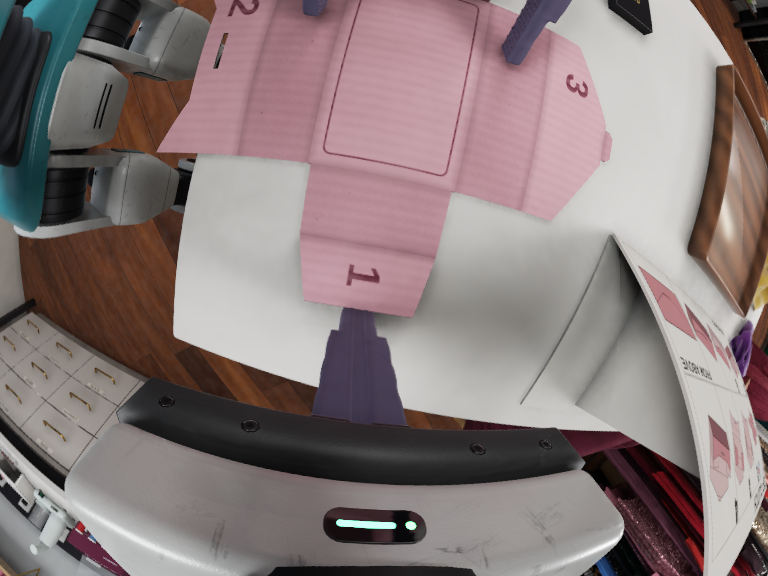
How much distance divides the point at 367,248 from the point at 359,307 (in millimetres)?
42

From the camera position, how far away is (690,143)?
0.184 meters

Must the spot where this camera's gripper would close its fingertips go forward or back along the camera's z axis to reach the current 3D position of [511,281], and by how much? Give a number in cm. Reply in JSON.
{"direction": "forward", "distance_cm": 2.0}

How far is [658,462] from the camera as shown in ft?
3.501

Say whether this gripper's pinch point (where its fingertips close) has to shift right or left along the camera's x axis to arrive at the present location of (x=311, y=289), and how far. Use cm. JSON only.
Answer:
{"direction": "left", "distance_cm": 2.9}

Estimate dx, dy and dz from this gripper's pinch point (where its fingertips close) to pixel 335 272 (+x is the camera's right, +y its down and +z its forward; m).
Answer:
(-0.013, -0.035, -0.006)

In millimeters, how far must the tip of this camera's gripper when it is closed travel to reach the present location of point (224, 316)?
112

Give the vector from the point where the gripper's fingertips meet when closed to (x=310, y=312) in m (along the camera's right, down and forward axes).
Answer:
(-0.037, -0.006, 0.018)

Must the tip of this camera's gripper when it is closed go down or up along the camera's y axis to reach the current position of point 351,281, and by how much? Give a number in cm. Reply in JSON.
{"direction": "up", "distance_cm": 2.9}

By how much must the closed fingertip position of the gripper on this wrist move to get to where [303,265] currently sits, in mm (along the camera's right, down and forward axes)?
(-35, -40, -8)

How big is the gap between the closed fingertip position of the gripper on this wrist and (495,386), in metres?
0.155

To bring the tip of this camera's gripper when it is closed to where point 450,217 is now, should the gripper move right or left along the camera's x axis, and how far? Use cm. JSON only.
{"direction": "right", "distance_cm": 6.7}

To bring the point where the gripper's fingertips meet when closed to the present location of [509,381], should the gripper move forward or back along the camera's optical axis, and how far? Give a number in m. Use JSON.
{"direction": "forward", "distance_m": 0.057}

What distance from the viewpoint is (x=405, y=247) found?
0.688 ft

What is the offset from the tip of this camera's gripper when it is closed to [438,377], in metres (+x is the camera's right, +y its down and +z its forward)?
(0.067, 0.054, 0.048)

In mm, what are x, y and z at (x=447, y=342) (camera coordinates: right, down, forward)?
(52, 45, 242)

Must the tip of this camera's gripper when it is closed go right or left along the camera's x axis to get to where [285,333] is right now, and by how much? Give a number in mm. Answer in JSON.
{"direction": "left", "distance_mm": 59}

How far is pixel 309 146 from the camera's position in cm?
18.1

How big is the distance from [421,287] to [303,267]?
8.2 cm

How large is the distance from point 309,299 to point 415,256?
7.9 cm
